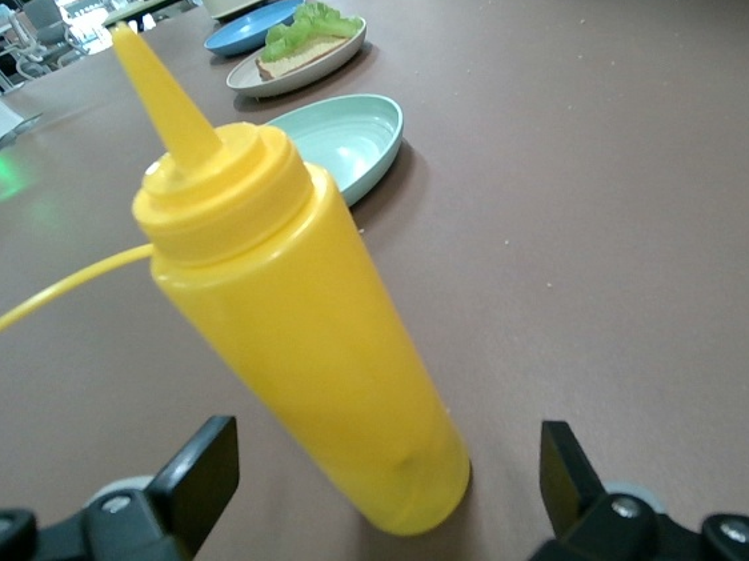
How much should the end effector move right or left, up or down, and forward or back to get to the mint-green plate near 349,135? Give it in meters. Roughly is fine.
0.06 metres left / 0.12 metres up / 0.31 metres forward
need to line up on the cone-shaped squeeze bottle near 260,257, how much each way
Give it in meters. Roughly is fine.
0.02 metres left / 0.06 metres up
